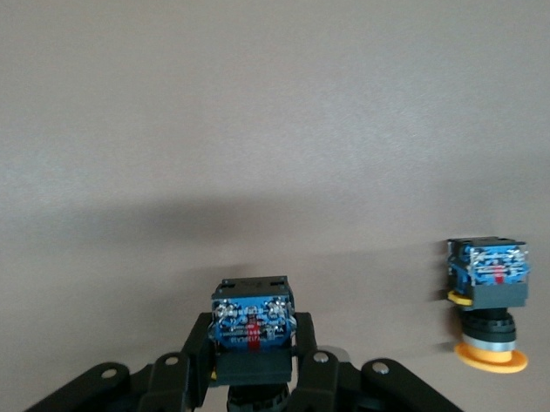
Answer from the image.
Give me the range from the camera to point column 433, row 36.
20.8cm
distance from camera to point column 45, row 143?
21.8cm
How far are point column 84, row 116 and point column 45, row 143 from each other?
3.2cm
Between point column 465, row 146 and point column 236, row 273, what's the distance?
16.9cm
